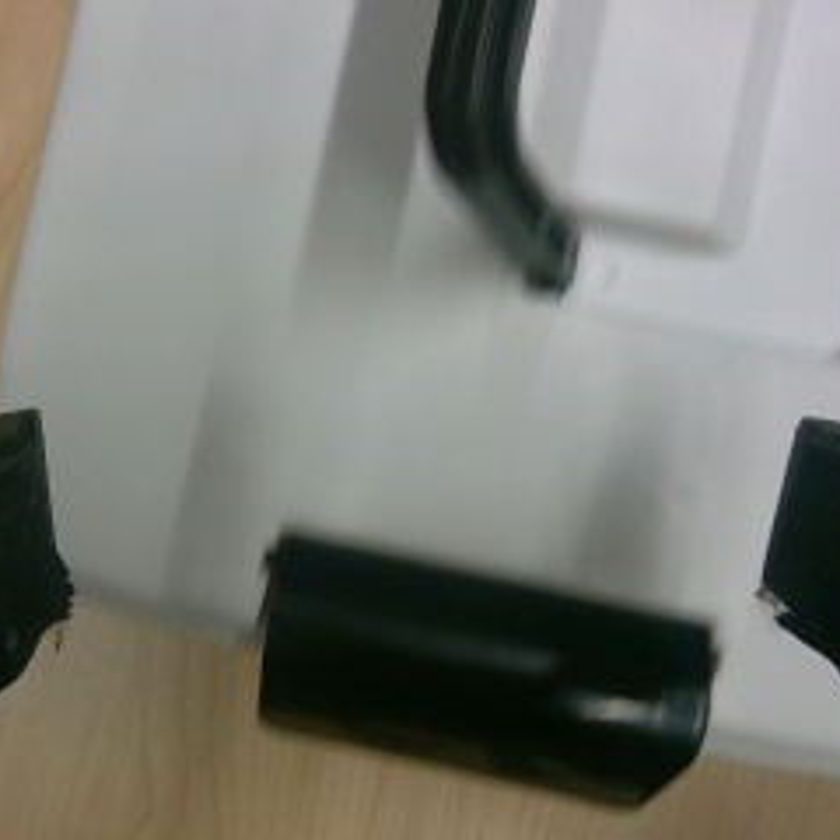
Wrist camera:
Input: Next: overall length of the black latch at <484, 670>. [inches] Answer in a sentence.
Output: In real life, the black latch at <484, 670> is about 2.7 in long.
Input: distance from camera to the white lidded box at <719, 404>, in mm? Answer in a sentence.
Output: The distance from the camera to the white lidded box at <719, 404> is 121 mm.
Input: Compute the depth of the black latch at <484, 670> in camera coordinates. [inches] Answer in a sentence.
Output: The camera is separated from the black latch at <484, 670> by 4.5 in.
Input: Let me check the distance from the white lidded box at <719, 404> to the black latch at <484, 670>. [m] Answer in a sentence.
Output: The segment joining the white lidded box at <719, 404> and the black latch at <484, 670> has a length of 0.056 m.
